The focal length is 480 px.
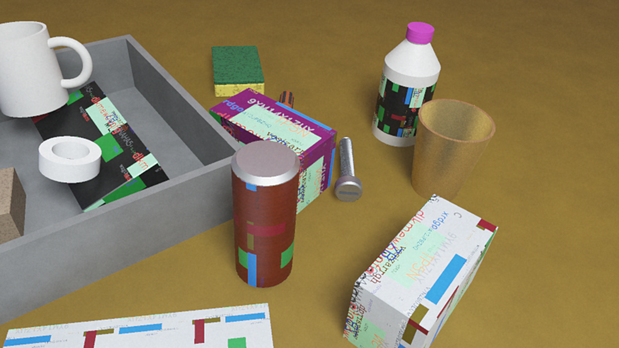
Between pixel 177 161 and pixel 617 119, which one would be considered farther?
pixel 617 119

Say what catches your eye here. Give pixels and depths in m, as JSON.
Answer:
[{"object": "box", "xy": [115, 142], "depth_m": 0.486}, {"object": "bottle", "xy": [405, 86], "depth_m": 0.557}, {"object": "bolt", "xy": [347, 181], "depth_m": 0.509}, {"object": "sponge", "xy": [236, 70], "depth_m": 0.678}]

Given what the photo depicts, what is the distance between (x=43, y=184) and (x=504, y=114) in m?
0.60

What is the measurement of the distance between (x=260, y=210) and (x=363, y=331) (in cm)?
12.7

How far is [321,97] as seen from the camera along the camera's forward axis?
2.262 ft

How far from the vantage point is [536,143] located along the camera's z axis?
641 mm

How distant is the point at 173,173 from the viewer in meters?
0.54

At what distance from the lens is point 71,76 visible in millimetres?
606

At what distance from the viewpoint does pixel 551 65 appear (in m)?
0.82

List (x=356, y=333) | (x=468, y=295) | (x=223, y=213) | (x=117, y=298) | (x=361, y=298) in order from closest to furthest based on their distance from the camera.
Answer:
(x=361, y=298)
(x=356, y=333)
(x=117, y=298)
(x=468, y=295)
(x=223, y=213)

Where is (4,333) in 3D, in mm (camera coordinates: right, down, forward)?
(-245, 129, 384)

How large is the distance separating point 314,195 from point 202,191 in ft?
0.43

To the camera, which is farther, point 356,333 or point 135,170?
point 135,170

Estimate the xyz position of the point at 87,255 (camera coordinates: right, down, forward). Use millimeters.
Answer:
(-188, 69, 404)

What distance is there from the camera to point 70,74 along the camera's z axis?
0.60 m

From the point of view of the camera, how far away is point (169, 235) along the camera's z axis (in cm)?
45.3

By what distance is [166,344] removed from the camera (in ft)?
1.27

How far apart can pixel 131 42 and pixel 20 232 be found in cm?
28.2
